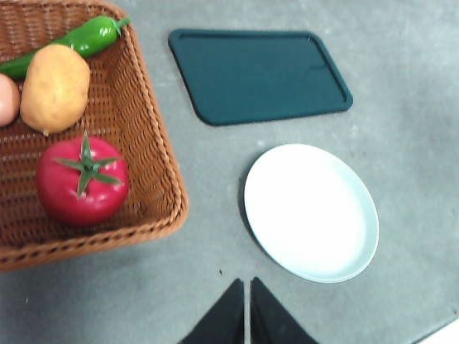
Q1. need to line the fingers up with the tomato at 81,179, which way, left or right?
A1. Looks like left.

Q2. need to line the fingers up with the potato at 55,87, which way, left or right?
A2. Looks like left.

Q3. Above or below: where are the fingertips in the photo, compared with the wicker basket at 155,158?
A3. In the photo, the fingertips are below the wicker basket at 155,158.

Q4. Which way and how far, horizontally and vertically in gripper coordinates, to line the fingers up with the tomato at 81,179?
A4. Shift 13.9 centimeters left and 2.3 centimeters down.

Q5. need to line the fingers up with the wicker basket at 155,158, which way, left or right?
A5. Looks like left.

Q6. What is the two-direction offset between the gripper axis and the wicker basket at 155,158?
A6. You'd move 9.5 centimeters left and 2.4 centimeters down.

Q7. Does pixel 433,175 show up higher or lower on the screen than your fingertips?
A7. In the picture, pixel 433,175 appears higher than the fingertips.

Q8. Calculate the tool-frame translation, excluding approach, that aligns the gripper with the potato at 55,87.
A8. You'd move 17.9 centimeters left and 4.6 centimeters up.

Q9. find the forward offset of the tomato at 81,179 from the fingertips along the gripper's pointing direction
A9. Close to 19.4 centimeters.

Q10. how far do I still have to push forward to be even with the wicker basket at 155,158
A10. About 26.6 centimeters.

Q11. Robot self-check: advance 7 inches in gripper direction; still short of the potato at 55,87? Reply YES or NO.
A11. YES

